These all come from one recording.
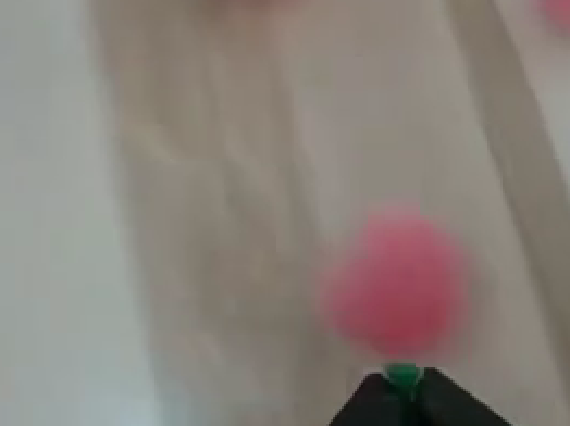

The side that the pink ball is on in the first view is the right.
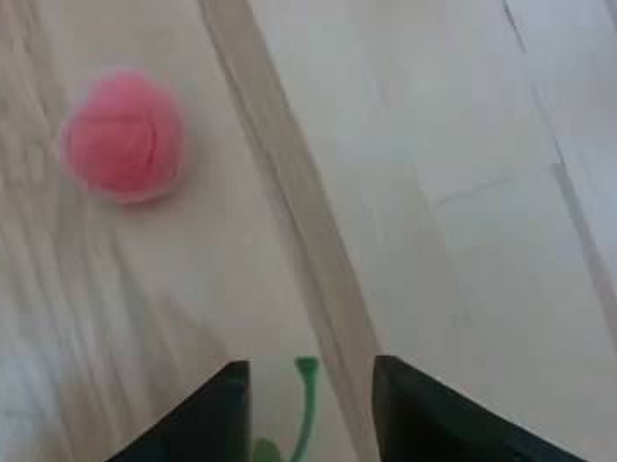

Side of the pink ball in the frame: left.
